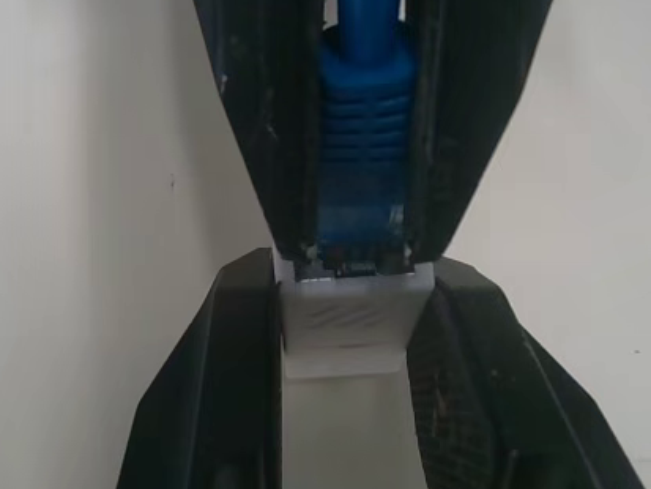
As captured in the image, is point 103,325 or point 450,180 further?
point 103,325

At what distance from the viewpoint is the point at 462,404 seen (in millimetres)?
69

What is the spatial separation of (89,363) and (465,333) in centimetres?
7.3

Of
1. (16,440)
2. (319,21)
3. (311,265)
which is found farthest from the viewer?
(16,440)

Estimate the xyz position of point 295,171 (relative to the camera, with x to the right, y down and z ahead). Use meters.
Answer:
(-0.003, -0.008, 0.063)

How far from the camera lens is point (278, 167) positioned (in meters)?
0.06

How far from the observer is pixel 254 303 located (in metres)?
0.07

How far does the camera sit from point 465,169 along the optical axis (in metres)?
0.06

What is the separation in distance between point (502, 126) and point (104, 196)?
0.285 ft

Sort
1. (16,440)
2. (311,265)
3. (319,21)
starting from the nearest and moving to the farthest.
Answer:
(319,21)
(311,265)
(16,440)

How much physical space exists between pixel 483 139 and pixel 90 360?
8.5 centimetres

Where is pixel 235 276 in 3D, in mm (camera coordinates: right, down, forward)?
(-12, 4, 79)

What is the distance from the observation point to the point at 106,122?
12.7cm

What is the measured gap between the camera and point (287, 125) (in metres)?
0.06

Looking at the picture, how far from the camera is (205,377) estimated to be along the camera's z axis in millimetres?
67

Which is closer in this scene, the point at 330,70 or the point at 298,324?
the point at 330,70

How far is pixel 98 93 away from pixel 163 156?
22 millimetres

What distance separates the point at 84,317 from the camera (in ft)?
0.38

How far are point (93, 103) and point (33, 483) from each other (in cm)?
7.5

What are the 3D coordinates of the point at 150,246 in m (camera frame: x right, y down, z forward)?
(-0.034, 0.000, 0.119)

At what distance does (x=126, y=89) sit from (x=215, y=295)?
0.239ft

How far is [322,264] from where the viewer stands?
0.08 meters

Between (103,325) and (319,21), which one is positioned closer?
(319,21)
